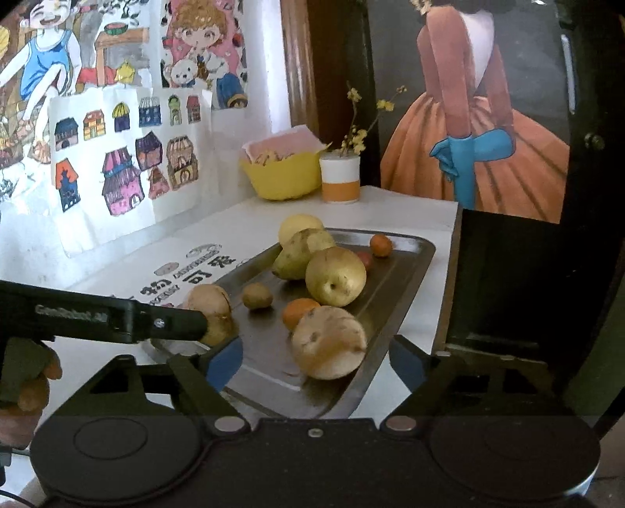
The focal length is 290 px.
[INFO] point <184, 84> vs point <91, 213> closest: Point <91, 213>.
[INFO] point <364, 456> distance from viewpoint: 1.8 inches.
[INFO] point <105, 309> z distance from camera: 4.5 inches.
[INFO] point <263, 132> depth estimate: 28.0 inches.
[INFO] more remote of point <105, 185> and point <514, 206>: Point <514, 206>.
